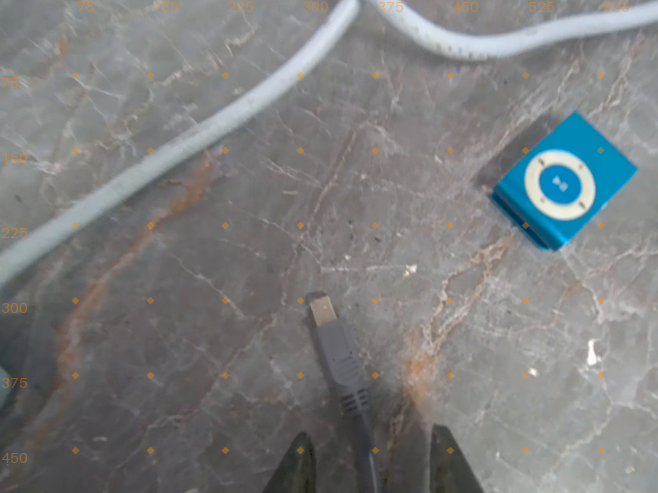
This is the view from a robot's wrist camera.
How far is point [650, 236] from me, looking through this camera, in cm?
By my estimate, point [650, 236] is 10.9 cm from the camera.

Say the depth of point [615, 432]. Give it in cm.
Along the camera's viewing axis, point [615, 432] is 9.4 cm out.

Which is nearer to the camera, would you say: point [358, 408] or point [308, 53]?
Between point [358, 408] and point [308, 53], the lens is nearest to point [358, 408].

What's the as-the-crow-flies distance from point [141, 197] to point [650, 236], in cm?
Straight-line distance, point [141, 197] to point [650, 236]: 18.1 cm.

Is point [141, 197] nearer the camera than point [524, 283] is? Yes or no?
No

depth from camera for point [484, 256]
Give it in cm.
Measured from the camera, point [484, 256] is 11.4 cm away.

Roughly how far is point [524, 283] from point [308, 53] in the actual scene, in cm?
From point [524, 283] to point [308, 53] it is 10.7 cm.

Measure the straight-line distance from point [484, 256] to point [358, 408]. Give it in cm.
The straight-line distance between point [484, 256] and point [358, 408] is 6.2 cm.

